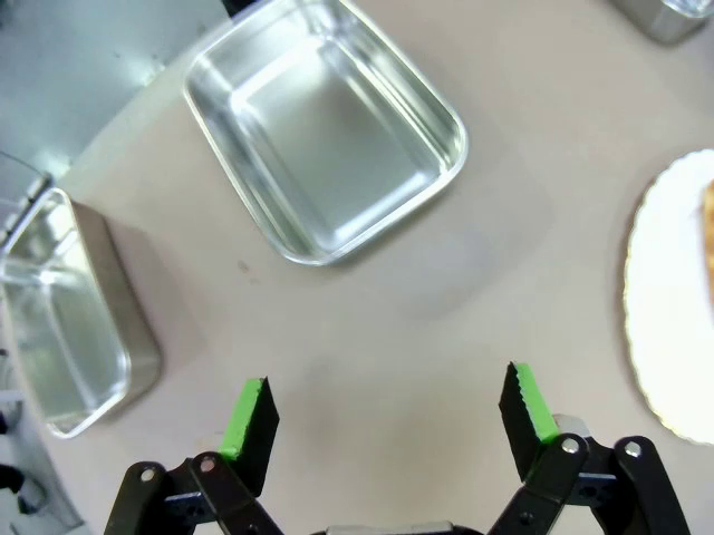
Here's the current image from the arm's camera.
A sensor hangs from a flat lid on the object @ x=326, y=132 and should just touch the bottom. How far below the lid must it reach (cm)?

5.1

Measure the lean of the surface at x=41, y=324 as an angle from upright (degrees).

12

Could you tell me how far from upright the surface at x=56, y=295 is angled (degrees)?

87

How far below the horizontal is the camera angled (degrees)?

79

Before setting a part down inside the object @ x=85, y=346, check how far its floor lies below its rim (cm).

5.1

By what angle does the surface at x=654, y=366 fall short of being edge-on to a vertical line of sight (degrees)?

85

